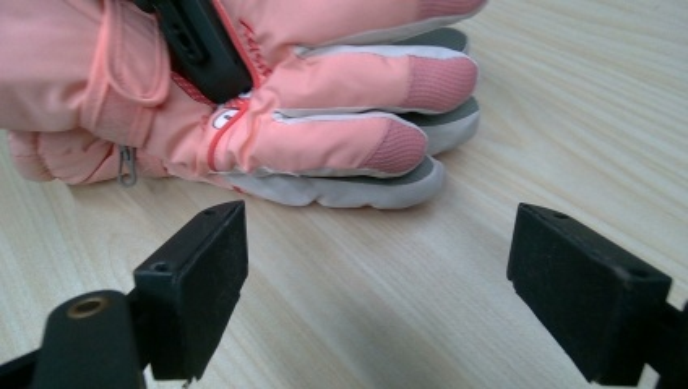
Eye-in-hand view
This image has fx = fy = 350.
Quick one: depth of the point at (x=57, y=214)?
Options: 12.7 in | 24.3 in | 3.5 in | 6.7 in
6.7 in
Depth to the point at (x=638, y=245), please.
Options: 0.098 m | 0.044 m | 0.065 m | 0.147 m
0.147 m
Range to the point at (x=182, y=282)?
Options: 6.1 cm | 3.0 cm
6.1 cm
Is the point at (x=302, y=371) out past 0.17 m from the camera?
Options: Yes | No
No
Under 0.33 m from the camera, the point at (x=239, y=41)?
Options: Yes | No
Yes
